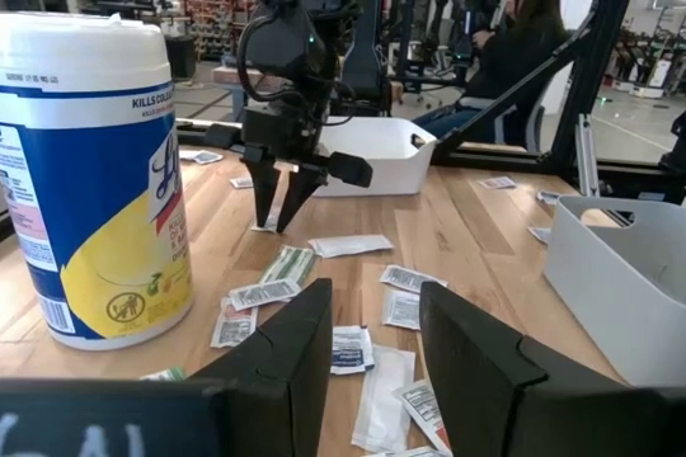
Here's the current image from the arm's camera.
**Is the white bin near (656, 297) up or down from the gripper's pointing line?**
down

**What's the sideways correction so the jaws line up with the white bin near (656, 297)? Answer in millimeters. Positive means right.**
194

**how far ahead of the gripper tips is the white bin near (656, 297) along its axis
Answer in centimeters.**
14

